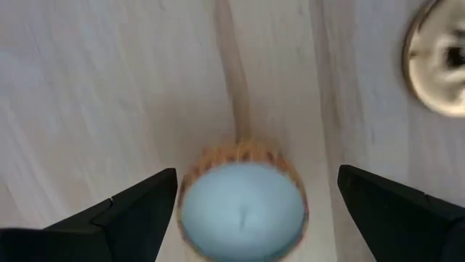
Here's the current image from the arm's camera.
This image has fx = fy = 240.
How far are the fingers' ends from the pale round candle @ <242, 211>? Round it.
2 centimeters
